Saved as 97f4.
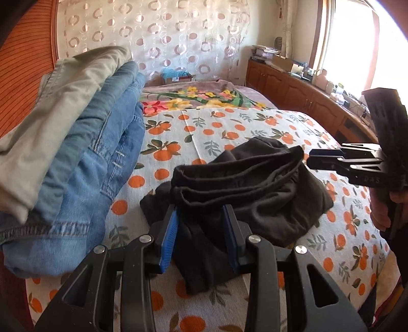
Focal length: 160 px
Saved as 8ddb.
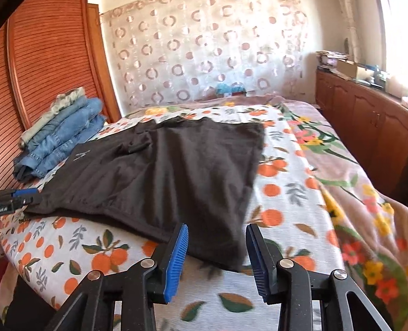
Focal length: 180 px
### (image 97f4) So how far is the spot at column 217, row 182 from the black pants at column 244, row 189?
about 2.8 cm

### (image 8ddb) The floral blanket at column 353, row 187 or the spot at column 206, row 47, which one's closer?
the floral blanket at column 353, row 187

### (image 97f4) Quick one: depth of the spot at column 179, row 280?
about 11.6 cm

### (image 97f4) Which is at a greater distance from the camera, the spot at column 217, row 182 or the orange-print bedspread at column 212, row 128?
the orange-print bedspread at column 212, row 128

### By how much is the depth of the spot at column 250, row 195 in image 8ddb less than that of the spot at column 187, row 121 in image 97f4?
9.8 cm

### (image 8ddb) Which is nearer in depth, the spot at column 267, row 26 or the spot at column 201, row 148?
the spot at column 201, row 148

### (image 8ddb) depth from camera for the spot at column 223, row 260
about 12.9 cm

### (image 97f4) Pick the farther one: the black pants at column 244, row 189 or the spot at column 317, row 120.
the spot at column 317, row 120

